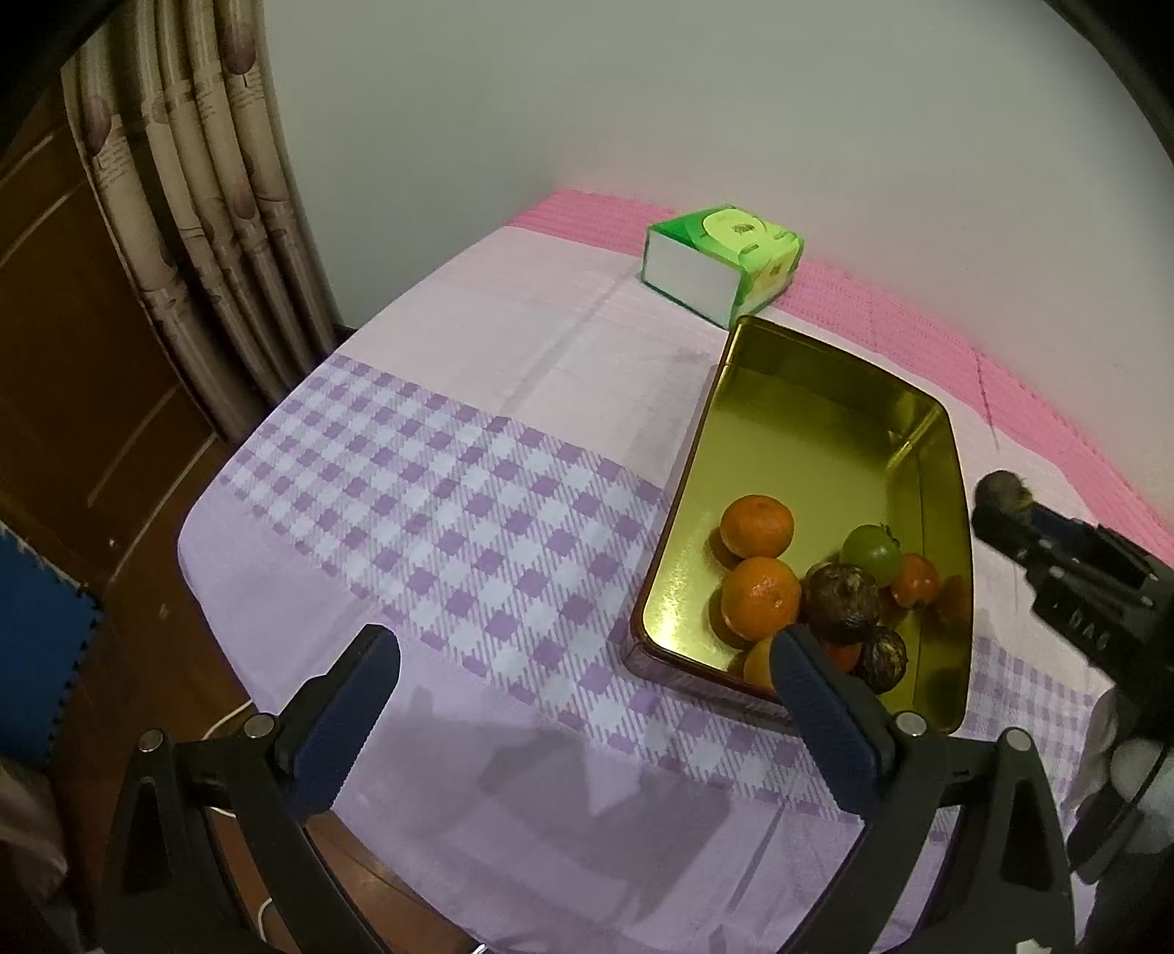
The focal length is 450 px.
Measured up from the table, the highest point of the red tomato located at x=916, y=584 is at 2.8 centimetres.
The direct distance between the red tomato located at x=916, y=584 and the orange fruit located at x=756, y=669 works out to 11.9 centimetres.
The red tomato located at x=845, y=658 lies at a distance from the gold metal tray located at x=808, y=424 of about 17.1 centimetres.
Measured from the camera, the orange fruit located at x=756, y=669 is 17.6 centimetres away.
